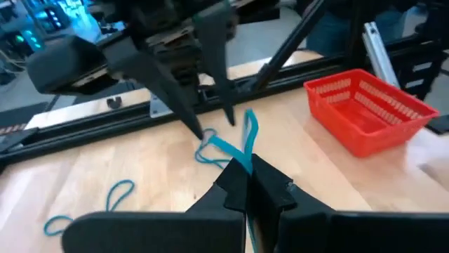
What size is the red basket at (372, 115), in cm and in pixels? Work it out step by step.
Real span ~ 16.3 cm
Edge pixels: (310, 81), (407, 139)
Span in the image = sqrt((407 - 310)**2 + (139 - 81)**2) = 113 px
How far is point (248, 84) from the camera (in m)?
0.458
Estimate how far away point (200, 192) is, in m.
0.315
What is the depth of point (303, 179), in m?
0.306
